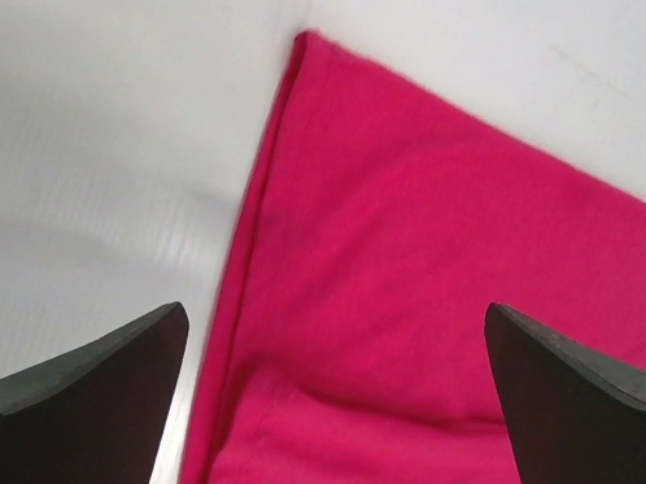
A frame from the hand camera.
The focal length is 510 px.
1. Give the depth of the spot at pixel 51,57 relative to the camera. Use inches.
7.5 in
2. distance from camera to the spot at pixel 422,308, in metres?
0.258 m
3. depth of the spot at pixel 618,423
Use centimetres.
7.6 cm
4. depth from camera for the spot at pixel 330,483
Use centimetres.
24.0 cm
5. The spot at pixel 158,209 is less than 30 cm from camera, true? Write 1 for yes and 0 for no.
1
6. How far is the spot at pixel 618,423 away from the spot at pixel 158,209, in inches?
7.0 in
